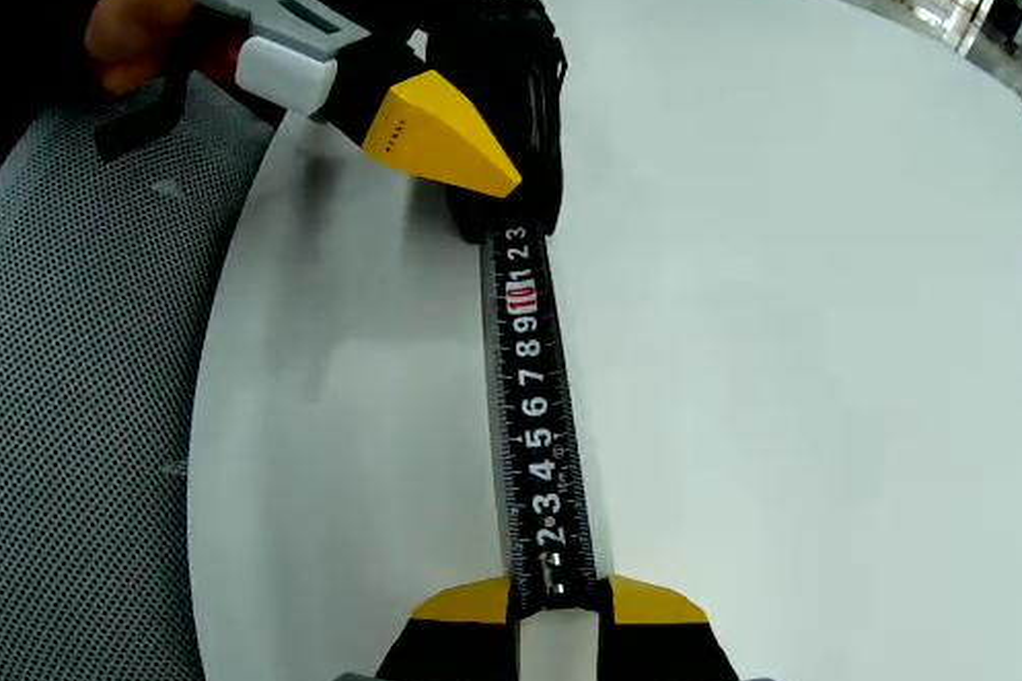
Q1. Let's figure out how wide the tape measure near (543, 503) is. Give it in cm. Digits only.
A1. 2.4

